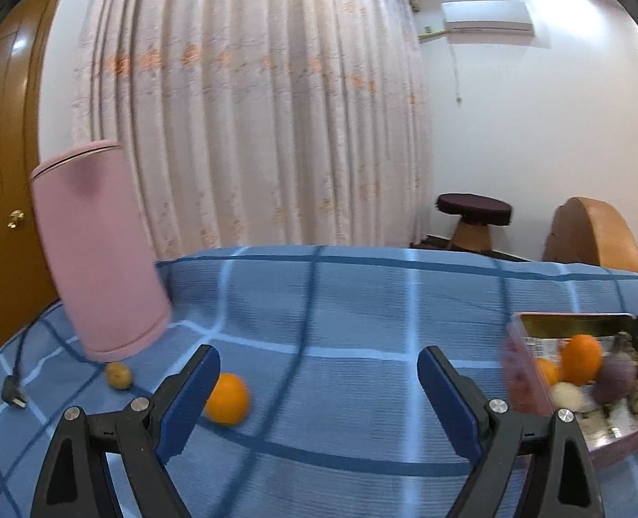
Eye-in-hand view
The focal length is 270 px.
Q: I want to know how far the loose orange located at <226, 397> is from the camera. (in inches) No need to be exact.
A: 6 in
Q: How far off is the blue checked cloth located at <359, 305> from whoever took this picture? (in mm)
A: 261 mm
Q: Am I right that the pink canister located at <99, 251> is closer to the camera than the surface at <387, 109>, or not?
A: yes
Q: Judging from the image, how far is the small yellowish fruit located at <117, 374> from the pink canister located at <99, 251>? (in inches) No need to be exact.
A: 5 in
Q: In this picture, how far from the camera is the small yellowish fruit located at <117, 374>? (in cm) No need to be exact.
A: 18 cm
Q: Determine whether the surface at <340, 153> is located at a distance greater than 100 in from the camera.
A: no
